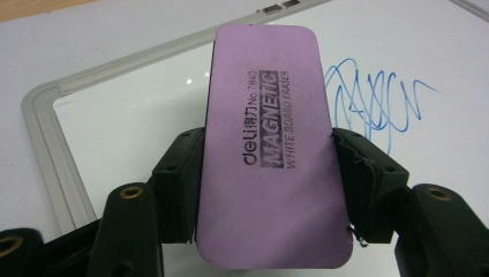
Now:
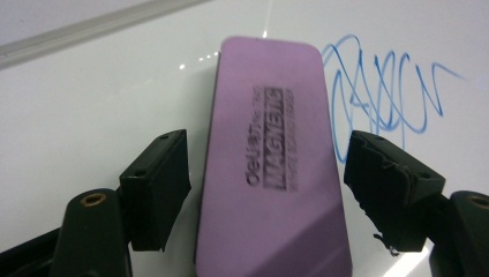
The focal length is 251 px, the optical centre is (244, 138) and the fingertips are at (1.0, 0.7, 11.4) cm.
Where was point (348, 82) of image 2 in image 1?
[347, 94]
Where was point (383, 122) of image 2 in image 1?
[374, 124]
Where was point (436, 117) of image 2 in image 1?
[416, 120]
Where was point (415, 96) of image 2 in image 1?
[400, 104]
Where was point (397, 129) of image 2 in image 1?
[385, 129]
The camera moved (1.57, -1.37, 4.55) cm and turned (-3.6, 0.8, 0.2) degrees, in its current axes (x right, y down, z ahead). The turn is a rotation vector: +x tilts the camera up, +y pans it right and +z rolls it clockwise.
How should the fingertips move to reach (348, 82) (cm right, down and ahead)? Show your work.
Match in image 1: (347, 94)
Lens distortion: small
Corrected for the turn = (347, 94) rotated by (3.6, -0.8, -0.2) degrees = (344, 77)
Parallax in y = 77 - 82 = -5 px, too small to triangulate
Depth: about 15.7 cm
Right of the camera = (x - centre x) * depth / focal length = (348 - 244) * 15.7 / 251 = 6.5 cm
Down from the camera = (y - centre y) * depth / focal length = (82 - 138) * 15.7 / 251 = -3.5 cm
Offset = (right, down, depth) - fingertips = (6.5, -3.5, 15.7) - (1.0, 0.7, 11.4) = (5.5, -4.2, 4.3) cm
Would closing now pinch that exact spot? no
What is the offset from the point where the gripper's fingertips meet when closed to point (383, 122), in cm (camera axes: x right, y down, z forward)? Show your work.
Match in image 1: (374, 124)
Lens distortion: small
Corrected for the turn = (374, 124) rotated by (3.6, -0.8, -0.2) degrees = (370, 108)
Parallax in y = 108 - 122 = -14 px
Pixels from centre = 108 - 138 = -30 px
Depth = (focal length * move down - pixels from centre * move ahead) / parallax = (251 * (-1.37) - (-30) * 4.55) / (-14) = (-343.87 - (-136.5)) / (-14) = -207.37 / (-14) = 14.8 cm
Right of the camera = (x - centre x) * depth / focal length = (383 - 244) * 14.8 / 251 = 8.2 cm
Down from the camera = (y - centre y) * depth / focal length = (122 - 138) * 14.8 / 251 = -0.9 cm
Offset = (right, down, depth) - fingertips = (8.2, -0.9, 14.8) - (1.0, 0.7, 11.4) = (7.2, -1.6, 3.4) cm
Would closing now pinch that exact spot? no
